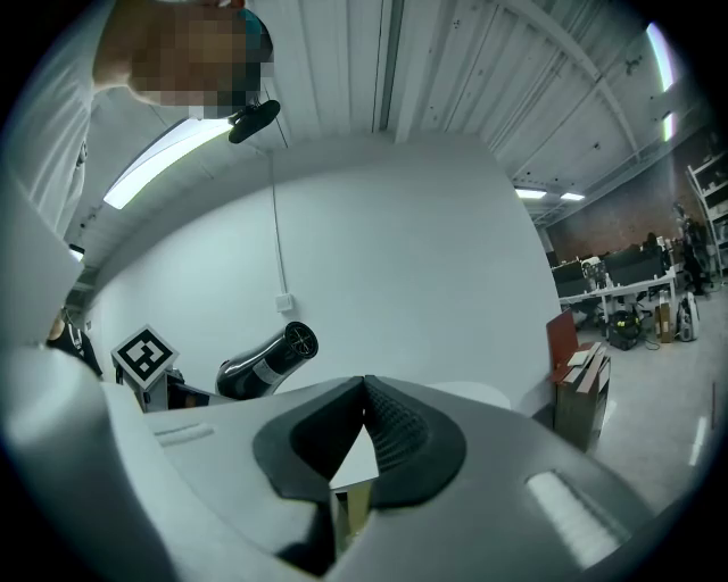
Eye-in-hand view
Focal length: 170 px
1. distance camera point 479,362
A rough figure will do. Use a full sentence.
The estimated depth of point 479,362 from the camera is 86 centimeters.
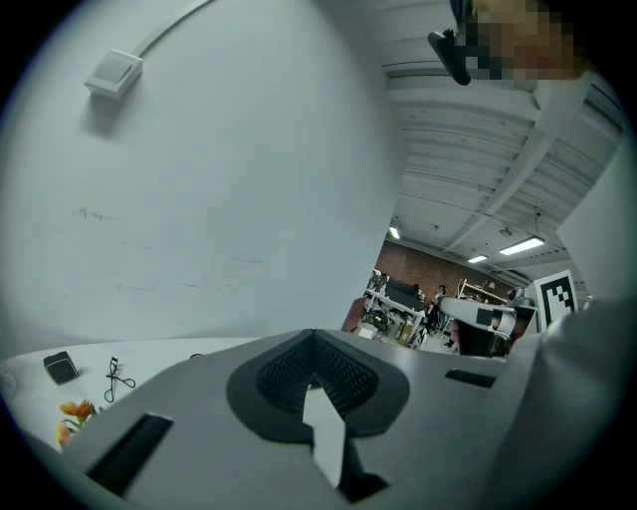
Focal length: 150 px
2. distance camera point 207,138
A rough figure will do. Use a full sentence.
The estimated depth of point 207,138 from the camera is 24 centimeters.
